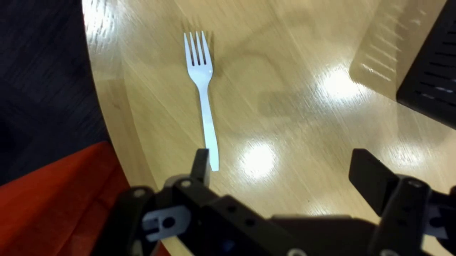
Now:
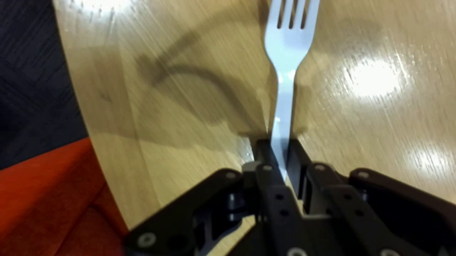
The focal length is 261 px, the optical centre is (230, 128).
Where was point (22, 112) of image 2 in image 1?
[26, 131]
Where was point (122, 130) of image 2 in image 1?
[126, 125]
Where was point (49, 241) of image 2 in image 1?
[69, 219]
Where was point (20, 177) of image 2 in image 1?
[34, 182]
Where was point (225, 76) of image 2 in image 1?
[183, 91]
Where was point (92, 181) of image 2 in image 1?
[96, 179]
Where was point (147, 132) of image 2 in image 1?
[141, 125]
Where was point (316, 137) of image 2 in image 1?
[239, 122]
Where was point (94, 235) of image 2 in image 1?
[101, 218]
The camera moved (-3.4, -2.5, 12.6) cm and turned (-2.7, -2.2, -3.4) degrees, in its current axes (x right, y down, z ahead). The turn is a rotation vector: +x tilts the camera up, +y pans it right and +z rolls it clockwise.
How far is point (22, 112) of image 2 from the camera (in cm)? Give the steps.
Match in image 1: (26, 131)
Lens distortion: small
Corrected for the turn = (26, 131) rotated by (2.7, 2.2, 3.4) degrees = (42, 107)
Disparity in x = 42 - 22 = 20 px
Pixels from centre = 42 - 230 = -188 px
Depth = (focal length * move right - pixels from centre * move ahead) / disparity = (261 * (-3.4) - (-188) * 12.6) / 20 = (-887.4 - (-2368.8)) / 20 = 1481.4 / 20 = 74.1 cm
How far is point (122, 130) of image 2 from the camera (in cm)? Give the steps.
Match in image 1: (126, 125)
Lens distortion: small
Corrected for the turn = (126, 125) rotated by (2.7, 2.2, 3.4) degrees = (138, 107)
Disparity in y = 107 - 130 = -23 px
Pixels from centre = 107 - 128 = -21 px
Depth = (focal length * move down - pixels from centre * move ahead) / disparity = (261 * (-2.5) - (-21) * 12.6) / (-23) = (-652.5 - (-264.6)) / (-23) = -387.9 / (-23) = 16.9 cm
